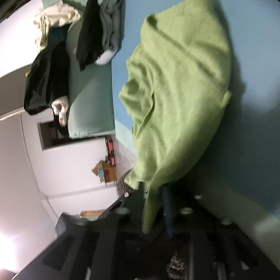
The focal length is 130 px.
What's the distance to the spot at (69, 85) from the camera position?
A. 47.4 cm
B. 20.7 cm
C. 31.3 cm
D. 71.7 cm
A
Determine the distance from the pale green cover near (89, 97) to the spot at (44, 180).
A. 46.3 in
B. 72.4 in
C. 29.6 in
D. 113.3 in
D
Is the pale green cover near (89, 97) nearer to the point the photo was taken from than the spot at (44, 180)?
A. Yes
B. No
A
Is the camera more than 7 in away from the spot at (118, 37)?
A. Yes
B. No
A
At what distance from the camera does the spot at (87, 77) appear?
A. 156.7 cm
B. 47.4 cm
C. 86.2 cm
B
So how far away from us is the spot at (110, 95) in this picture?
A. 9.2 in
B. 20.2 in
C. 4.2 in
B
